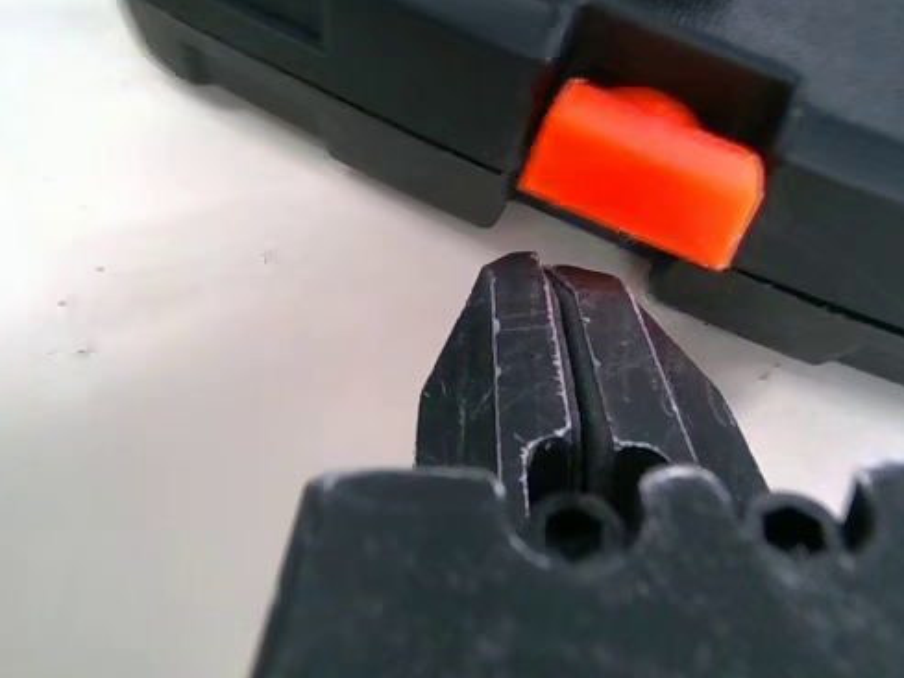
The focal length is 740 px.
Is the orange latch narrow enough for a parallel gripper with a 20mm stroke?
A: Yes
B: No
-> B
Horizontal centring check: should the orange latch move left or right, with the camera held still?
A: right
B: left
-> B
